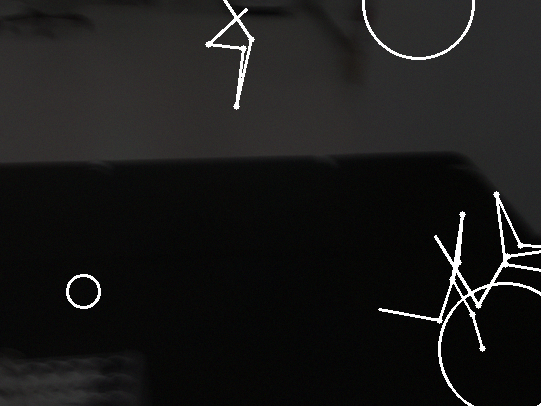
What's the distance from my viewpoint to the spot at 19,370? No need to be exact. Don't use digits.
two feet
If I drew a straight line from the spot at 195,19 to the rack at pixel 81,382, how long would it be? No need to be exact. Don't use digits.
fourteen feet
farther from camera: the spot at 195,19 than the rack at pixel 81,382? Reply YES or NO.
YES
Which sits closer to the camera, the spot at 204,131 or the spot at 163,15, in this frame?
the spot at 204,131
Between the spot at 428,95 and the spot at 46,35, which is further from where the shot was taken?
the spot at 46,35
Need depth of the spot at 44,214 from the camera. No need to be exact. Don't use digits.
three feet
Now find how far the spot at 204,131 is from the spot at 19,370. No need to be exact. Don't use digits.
seven feet
